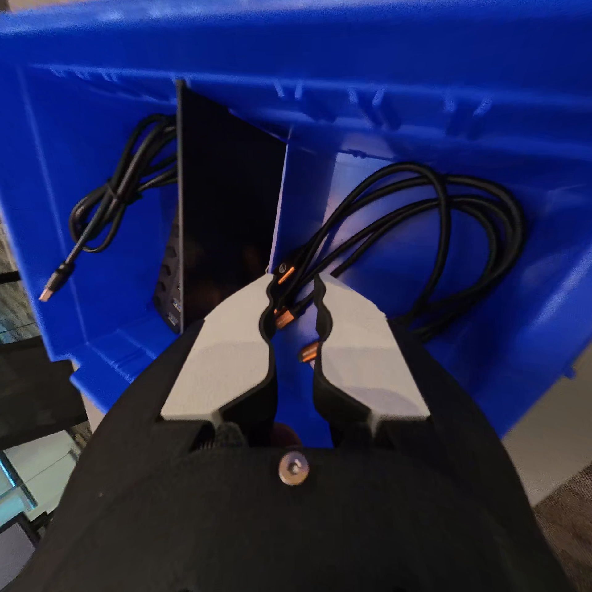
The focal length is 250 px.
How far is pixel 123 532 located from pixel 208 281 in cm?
10.8

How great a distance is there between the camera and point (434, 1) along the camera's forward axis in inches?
1.36

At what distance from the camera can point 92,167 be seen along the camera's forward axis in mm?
178

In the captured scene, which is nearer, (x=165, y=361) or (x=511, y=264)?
(x=165, y=361)

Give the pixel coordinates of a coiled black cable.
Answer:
(105,205)

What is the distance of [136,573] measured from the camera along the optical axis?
0.037 m

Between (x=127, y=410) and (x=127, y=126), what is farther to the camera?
(x=127, y=126)

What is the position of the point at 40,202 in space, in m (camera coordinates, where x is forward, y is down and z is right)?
(0.168, -0.064, -0.173)

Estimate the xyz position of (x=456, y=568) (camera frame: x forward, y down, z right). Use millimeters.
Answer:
(38, 42, 24)

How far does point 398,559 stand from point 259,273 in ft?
0.515

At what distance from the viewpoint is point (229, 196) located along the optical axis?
0.416 ft

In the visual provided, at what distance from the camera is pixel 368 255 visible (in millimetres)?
149

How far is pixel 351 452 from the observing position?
5.1cm

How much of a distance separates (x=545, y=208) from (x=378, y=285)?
78 millimetres

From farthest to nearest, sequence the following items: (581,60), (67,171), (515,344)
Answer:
(67,171), (515,344), (581,60)

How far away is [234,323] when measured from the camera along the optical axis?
9.1cm

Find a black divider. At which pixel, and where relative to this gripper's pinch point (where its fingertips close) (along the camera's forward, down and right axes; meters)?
(224, 208), offset (-0.016, -0.035, -0.037)

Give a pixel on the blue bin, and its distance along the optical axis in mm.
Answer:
(320, 48), 52 mm

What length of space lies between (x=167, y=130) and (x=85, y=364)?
198 millimetres

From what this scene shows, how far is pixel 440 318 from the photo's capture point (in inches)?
5.26
